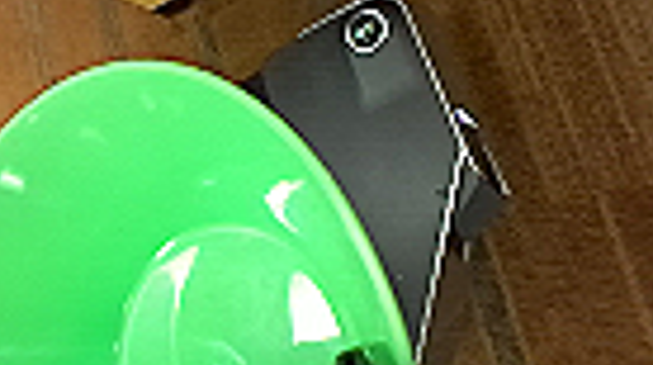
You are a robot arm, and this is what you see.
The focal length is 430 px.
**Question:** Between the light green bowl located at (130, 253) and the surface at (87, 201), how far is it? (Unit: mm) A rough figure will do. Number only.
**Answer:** 30

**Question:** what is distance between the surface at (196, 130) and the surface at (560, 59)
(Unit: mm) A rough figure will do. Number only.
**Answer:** 702

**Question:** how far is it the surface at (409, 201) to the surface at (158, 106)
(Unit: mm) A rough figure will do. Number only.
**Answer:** 387

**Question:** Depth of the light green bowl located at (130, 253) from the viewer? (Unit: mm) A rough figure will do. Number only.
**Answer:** 191

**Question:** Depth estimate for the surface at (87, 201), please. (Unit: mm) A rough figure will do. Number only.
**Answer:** 180

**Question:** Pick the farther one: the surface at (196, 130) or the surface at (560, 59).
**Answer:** surface at (560, 59)

